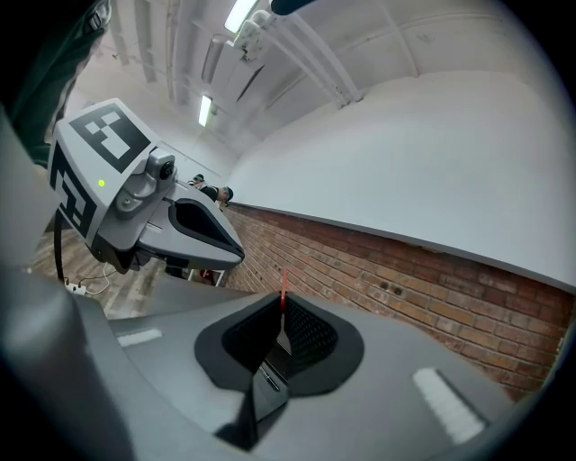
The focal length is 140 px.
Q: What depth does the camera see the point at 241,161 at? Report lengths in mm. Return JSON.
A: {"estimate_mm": 3532}
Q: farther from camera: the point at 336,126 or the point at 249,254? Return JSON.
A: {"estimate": "point at 249,254"}
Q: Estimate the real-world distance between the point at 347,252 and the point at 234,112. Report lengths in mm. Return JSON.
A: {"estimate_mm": 3182}
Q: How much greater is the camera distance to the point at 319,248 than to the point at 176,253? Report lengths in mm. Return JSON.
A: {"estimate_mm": 782}
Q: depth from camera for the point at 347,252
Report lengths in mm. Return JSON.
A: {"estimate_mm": 729}
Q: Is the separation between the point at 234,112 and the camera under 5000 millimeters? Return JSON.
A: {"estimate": true}
